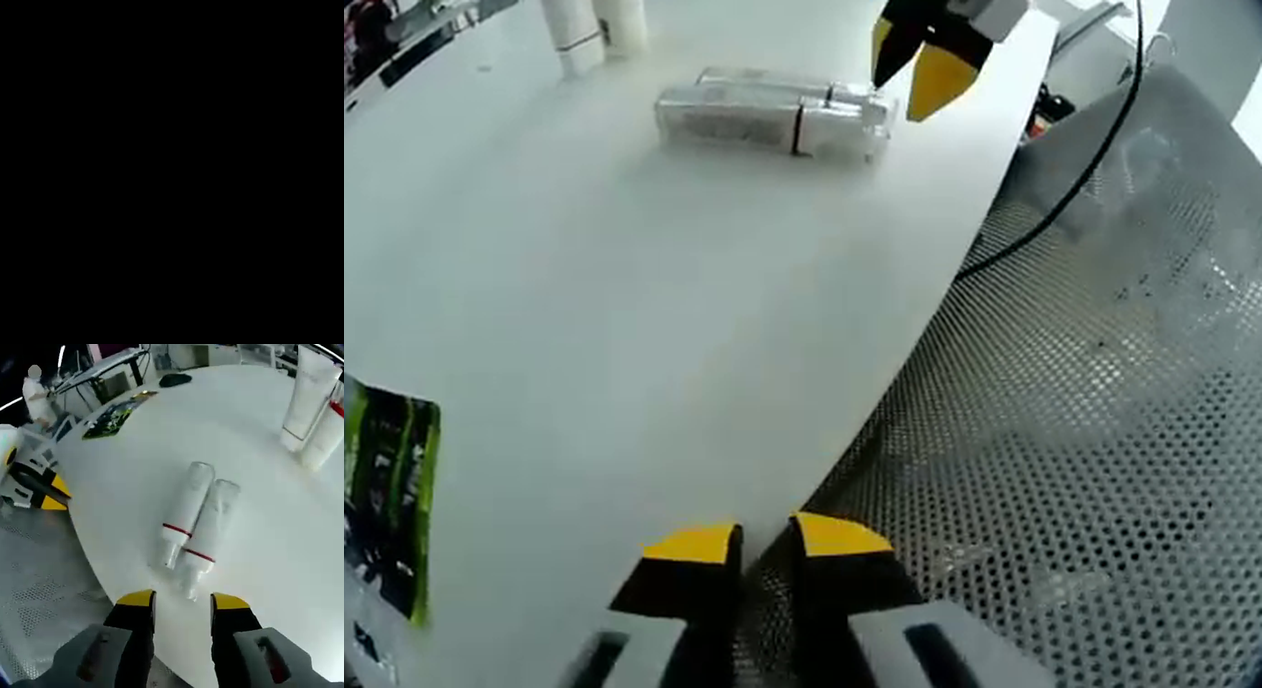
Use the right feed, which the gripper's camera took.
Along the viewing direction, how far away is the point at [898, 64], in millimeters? 186 mm
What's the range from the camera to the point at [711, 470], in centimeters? 13.0 cm
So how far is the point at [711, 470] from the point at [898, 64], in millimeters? 245 mm
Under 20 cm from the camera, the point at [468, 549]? yes
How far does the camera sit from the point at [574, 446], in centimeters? 12.5 cm
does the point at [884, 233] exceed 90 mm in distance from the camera yes
